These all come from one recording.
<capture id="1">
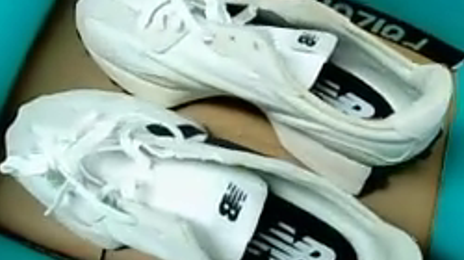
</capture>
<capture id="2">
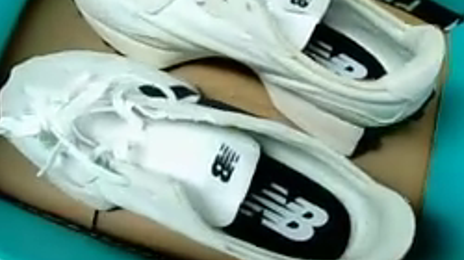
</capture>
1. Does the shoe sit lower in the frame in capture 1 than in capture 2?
yes
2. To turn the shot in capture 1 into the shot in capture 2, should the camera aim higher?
no
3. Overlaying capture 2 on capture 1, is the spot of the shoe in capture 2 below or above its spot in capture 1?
above
